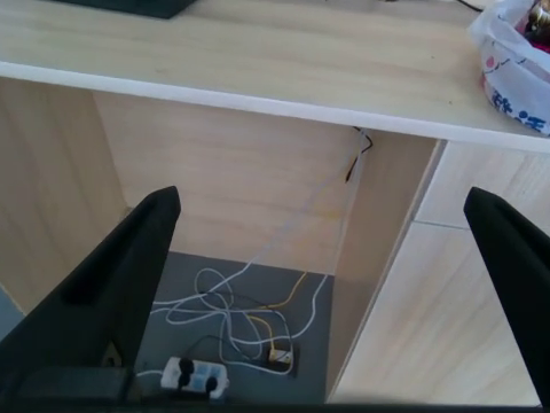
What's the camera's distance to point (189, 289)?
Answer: approx. 126.3cm
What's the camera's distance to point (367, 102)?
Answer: approx. 41.6cm
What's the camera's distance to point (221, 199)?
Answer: approx. 115.0cm
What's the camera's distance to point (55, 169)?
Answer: approx. 88.9cm
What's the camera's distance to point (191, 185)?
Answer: approx. 112.7cm
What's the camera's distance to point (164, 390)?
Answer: approx. 103.5cm
